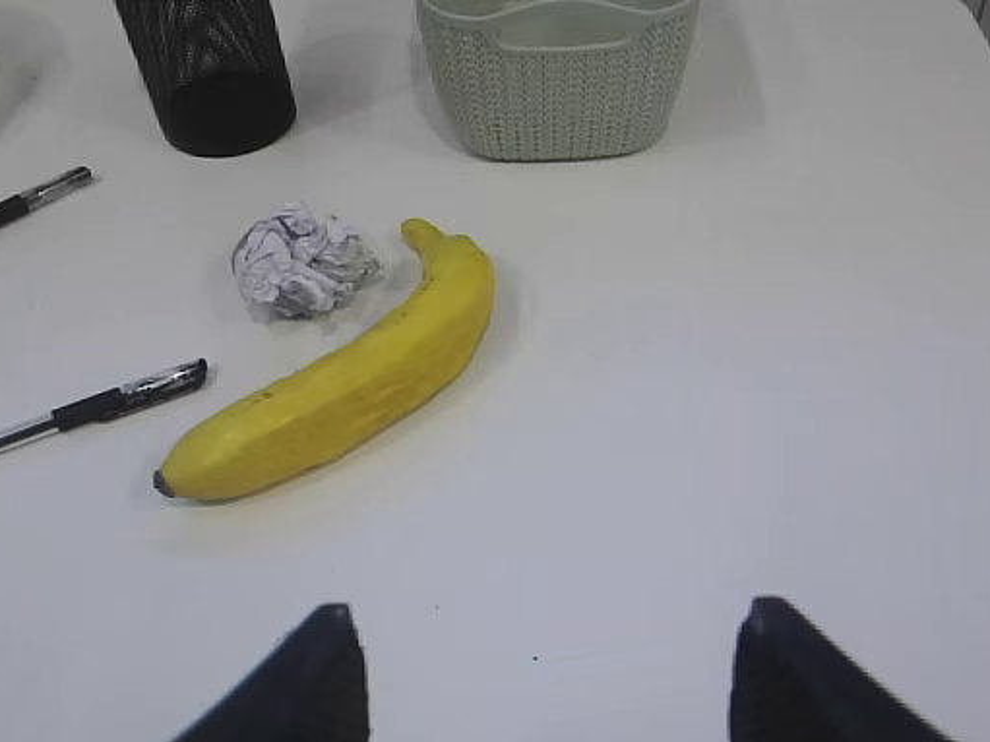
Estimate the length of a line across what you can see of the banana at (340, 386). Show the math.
Physical size: about 16.4 cm
Opposite edges: (226, 498), (481, 249)
Size in the image = sqrt((481 - 226)^2 + (498 - 249)^2) = 356 px
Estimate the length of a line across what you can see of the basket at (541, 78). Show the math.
Physical size: about 13.3 cm
Opposite edges: (434, 80), (680, 80)
Size in the image = 680 - 434 = 246 px
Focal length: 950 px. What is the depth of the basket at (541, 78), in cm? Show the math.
Distance from the camera = focal length * physical size / size in the image = 950 * 13.3 / 246 = 51.4 cm
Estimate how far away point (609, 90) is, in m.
0.504
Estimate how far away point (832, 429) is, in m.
0.420
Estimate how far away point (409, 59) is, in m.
0.618
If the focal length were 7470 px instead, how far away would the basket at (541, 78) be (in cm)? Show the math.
Distance from the camera = focal length * physical size / size in the image = 7470 * 13.3 / 246 = 403.9 cm
